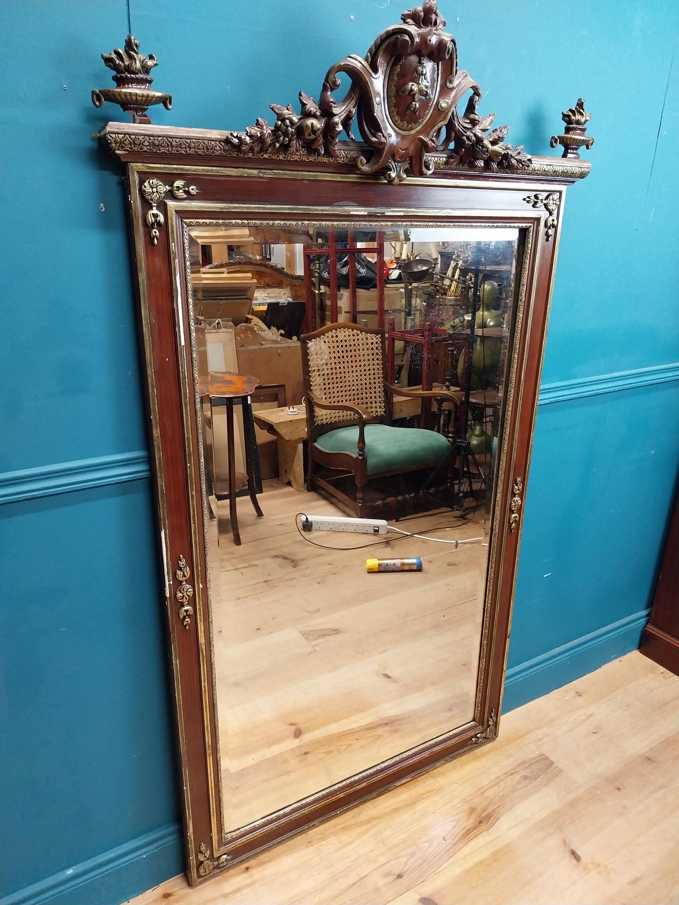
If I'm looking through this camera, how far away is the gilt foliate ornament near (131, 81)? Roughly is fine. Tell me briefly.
1.5 meters, roughly.
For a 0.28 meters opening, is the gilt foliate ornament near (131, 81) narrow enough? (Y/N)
Y
